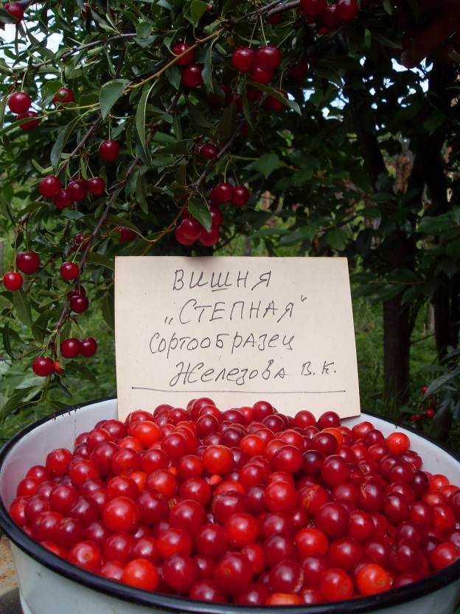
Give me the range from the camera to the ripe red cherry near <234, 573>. Roughly 40.8 centimetres.
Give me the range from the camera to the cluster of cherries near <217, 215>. Roughly 55.1 centimetres.
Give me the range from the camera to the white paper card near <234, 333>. Roughly 58.6 centimetres.
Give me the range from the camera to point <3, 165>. Roughly 81.4 centimetres.
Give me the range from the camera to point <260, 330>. Roughly 58.7 centimetres.
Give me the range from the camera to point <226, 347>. Roughly 58.4 centimetres.
